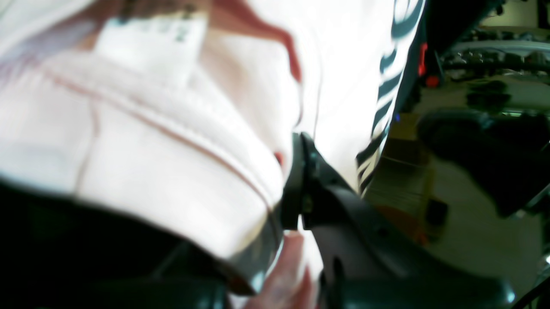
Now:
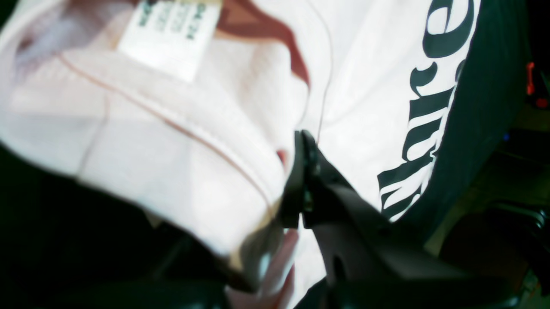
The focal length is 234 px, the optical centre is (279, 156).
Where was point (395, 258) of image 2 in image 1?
on the gripper
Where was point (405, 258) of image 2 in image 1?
on the gripper
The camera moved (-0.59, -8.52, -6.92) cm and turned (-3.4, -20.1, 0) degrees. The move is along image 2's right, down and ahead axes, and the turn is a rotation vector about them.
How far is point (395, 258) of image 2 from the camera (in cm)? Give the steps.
Same point in image 1: it moves with the camera, so can't triangulate
Estimated depth: about 5.6 cm
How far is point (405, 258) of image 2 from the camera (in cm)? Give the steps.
Same point in image 1: it moves with the camera, so can't triangulate
Estimated depth: about 5.7 cm
